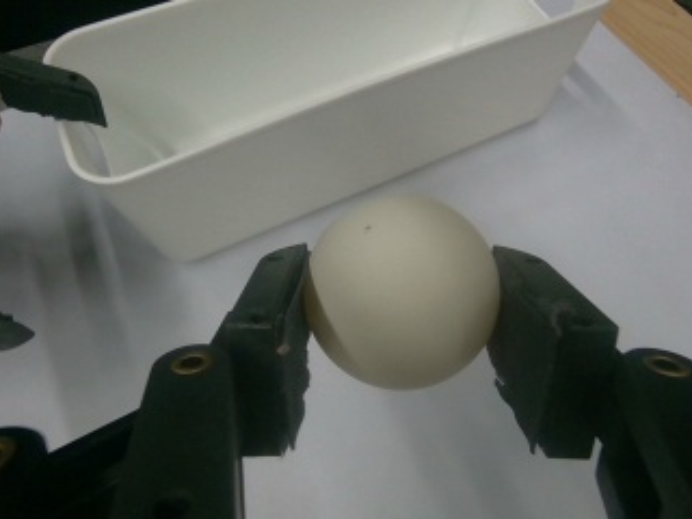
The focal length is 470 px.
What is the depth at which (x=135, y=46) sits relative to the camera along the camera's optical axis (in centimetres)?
24.3

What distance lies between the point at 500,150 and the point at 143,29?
8.67 inches

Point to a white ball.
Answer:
(398, 290)

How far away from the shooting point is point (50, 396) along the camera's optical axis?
0.810 feet

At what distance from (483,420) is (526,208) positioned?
0.429 ft

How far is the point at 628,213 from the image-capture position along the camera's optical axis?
0.284 metres

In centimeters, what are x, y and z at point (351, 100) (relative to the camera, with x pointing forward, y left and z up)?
(21.1, -0.3, 7.1)

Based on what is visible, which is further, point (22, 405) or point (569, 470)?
point (22, 405)

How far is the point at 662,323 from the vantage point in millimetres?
253

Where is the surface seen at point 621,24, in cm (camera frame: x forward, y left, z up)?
(38.0, -22.7, 19.3)

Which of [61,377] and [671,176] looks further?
[671,176]

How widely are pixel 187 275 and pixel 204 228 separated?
0.137ft

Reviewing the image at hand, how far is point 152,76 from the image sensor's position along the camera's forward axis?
262mm

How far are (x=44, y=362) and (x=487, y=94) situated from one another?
28.1 cm

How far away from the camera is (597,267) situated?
26.8 centimetres

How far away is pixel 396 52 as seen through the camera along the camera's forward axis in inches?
12.84

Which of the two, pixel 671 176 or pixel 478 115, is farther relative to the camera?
pixel 671 176

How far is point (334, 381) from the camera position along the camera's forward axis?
0.245m
